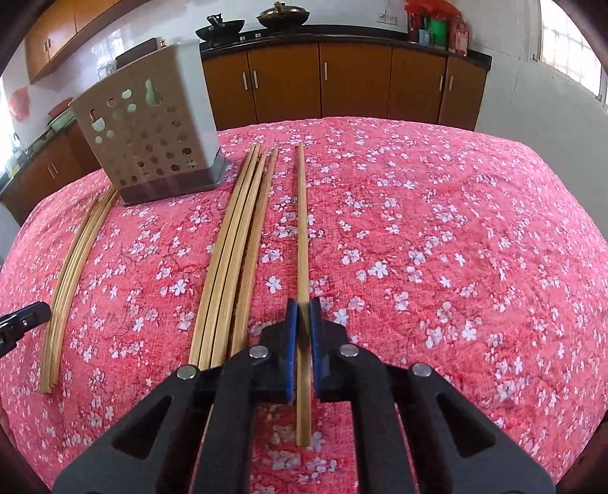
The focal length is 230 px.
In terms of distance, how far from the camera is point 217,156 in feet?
0.695

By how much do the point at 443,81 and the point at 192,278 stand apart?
1658mm

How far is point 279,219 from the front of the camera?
176 mm

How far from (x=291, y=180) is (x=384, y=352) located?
162 mm

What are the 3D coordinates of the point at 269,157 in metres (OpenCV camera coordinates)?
(-0.037, -0.095, 0.237)

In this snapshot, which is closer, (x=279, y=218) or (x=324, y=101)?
(x=279, y=218)

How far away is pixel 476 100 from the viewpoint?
41.38 inches

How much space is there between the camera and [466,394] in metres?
0.086

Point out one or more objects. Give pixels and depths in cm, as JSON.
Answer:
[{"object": "worktop", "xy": [456, 213], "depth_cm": 17.2}, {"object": "holder", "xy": [152, 133], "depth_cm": 15.3}]

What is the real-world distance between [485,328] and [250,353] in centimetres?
13.7

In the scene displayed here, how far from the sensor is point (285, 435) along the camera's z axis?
86mm

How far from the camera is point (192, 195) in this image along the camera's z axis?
20.7 cm

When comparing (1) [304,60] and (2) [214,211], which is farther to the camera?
(1) [304,60]

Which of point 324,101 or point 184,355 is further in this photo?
point 324,101

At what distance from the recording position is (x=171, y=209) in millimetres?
194

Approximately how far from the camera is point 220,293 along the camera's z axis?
134 mm

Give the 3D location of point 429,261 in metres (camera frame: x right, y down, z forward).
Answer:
(0.086, 0.010, 0.143)

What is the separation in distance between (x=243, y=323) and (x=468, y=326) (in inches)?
5.26
